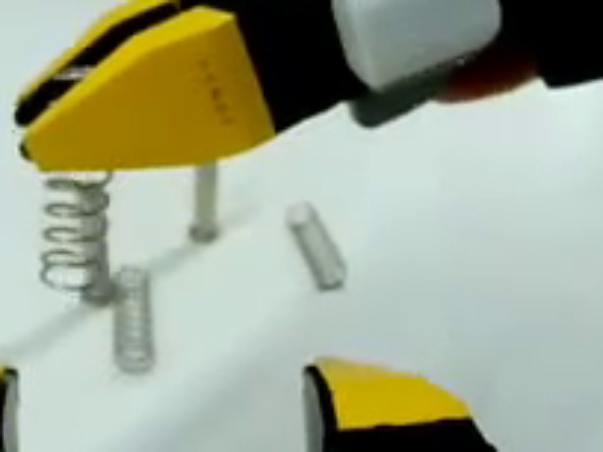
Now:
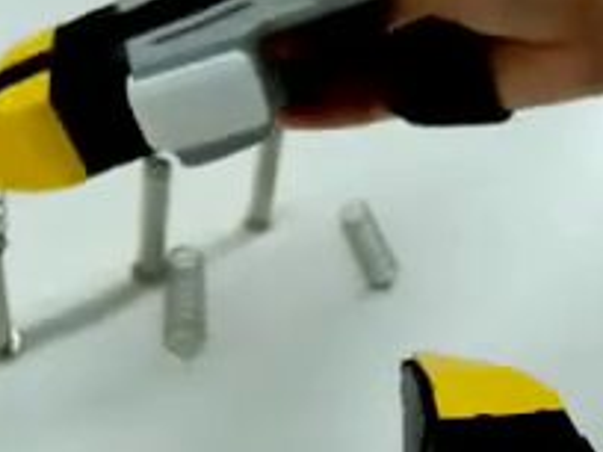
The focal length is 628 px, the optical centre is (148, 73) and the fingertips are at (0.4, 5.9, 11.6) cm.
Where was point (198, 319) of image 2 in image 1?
[147, 337]
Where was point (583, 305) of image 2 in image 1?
[541, 286]
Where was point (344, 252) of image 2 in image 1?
[292, 255]
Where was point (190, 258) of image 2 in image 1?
[136, 277]
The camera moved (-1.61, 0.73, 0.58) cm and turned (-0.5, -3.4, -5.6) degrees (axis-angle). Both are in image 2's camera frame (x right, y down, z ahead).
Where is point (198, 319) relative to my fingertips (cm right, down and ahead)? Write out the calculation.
In image 1: (147, 337)
Lens distortion: too large to triangulate
Depth ≈ 23.0 cm
Right of the camera ≈ 2.0 cm
Down from the camera ≈ 9.5 cm
Offset = (right, down, depth) - fingertips = (2.0, 9.5, 23.0) - (0.4, 5.9, 11.6) = (1.6, 3.6, 11.4) cm
Between the fingers? no
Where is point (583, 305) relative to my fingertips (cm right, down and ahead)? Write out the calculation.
In image 1: (541, 286)
Lens distortion: too large to triangulate
Depth ≈ 23.4 cm
Right of the camera ≈ 21.0 cm
Down from the camera ≈ 11.2 cm
Offset = (right, down, depth) - fingertips = (21.0, 11.2, 23.4) - (0.4, 5.9, 11.6) = (20.6, 5.3, 11.8) cm
Between the fingers? no
